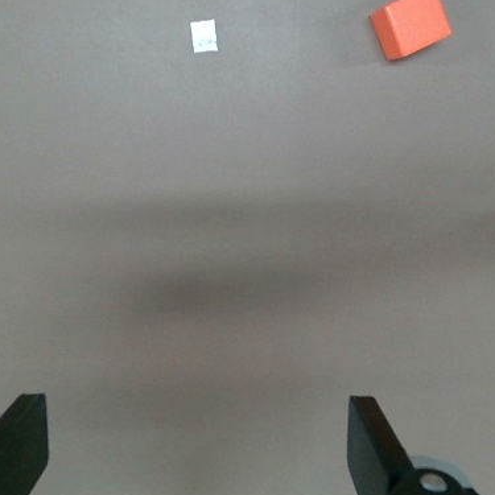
Estimate how far the orange cube sits to the left or right of the gripper tips. (in inches) Use signs: + is right.
7.1

wrist camera vertical offset from the tool axis to the orange cube
(in inches) Positive means down.
-8.5

What is the forward (approach-axis) distance from the jaw tips to the orange cube, in inches?
13.3

